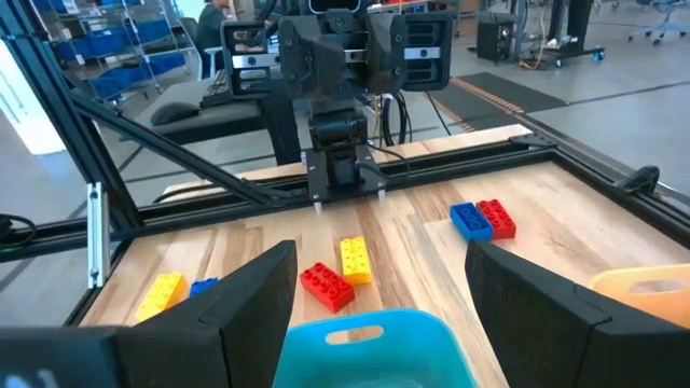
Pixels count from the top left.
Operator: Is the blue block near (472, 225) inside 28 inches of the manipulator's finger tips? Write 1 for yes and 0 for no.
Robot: 1
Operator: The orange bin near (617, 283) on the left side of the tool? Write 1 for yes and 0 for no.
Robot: 0
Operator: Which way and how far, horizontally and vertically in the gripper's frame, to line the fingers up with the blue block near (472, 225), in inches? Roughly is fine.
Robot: Right: 6 inches, then down: 6 inches.
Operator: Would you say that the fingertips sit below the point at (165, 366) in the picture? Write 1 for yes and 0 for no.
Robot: 0.
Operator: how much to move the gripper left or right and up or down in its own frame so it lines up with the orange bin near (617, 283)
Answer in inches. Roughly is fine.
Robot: Right: 8 inches, then down: 5 inches.
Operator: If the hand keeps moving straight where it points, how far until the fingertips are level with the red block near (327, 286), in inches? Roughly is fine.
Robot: 9 inches.
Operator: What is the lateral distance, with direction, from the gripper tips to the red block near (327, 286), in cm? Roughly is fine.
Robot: Left: 4 centimetres.
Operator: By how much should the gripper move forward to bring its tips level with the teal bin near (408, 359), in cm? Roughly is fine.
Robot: 13 centimetres.
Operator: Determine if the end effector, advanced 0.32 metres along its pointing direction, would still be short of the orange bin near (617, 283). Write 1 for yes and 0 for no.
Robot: 0
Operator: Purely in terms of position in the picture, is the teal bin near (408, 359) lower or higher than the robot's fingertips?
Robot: Lower.
